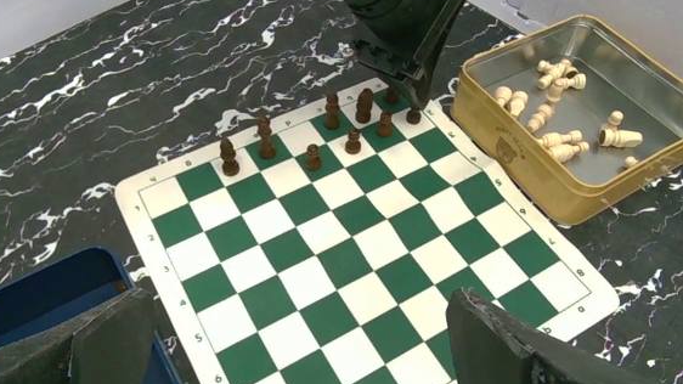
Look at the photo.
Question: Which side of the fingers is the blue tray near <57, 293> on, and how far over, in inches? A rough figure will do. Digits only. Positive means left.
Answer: +8

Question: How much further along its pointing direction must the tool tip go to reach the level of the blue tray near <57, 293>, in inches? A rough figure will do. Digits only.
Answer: 6

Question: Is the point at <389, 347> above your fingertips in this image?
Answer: no

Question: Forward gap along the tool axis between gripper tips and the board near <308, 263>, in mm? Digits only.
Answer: 195

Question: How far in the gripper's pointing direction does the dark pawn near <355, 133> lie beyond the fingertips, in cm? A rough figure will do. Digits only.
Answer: 32

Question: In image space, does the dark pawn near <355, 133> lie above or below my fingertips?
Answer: above

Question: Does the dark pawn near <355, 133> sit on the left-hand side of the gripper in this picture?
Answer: no

